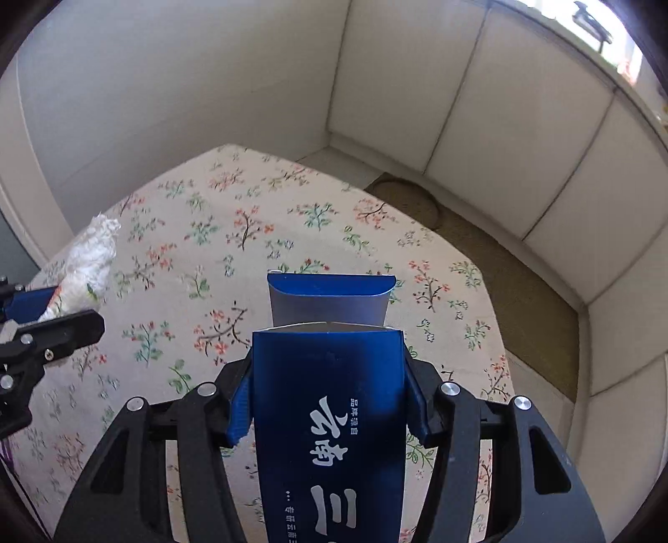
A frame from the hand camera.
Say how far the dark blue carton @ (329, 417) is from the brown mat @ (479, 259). 77.4 cm
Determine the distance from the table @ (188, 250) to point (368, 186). 68.2 cm
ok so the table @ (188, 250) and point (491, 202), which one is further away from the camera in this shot point (491, 202)
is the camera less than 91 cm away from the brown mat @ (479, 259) yes
